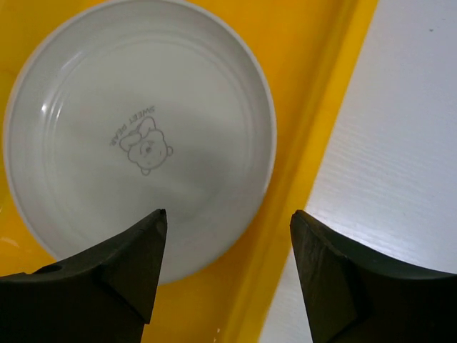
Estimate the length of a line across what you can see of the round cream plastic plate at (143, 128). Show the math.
Physical size ≈ 18.8 cm
Edge pixels: (8, 105), (272, 164)
Apparent size = sqrt((272 - 8)^2 + (164 - 105)^2) = 271 px
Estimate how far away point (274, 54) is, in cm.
23.4
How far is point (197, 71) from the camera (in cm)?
20.4
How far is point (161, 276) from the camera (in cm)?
18.3
